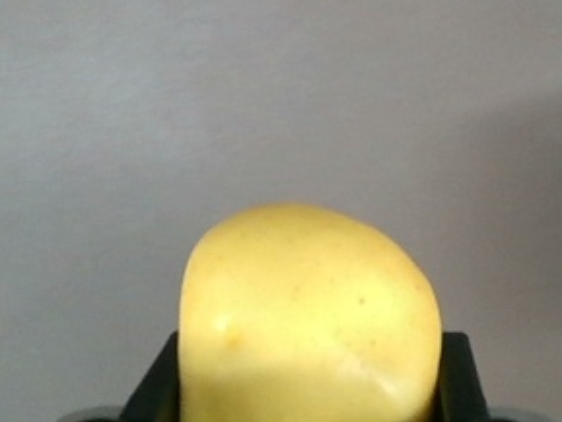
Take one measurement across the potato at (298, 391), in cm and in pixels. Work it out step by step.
Physical size ≈ 4.6 cm
Opposite edges: (180, 388), (434, 396)
Size in pixels = sqrt((434 - 180)^2 + (396 - 388)^2) = 254 px
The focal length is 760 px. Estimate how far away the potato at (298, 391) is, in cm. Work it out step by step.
Distance from the camera = focal length * physical size / size in pixels = 760 * 4.6 / 254 = 13.8 cm
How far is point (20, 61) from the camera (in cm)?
33.0
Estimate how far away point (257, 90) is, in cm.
31.5
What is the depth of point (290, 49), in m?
0.311
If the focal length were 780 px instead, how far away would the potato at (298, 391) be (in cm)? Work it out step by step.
Distance from the camera = focal length * physical size / size in pixels = 780 * 4.6 / 254 = 14.1 cm
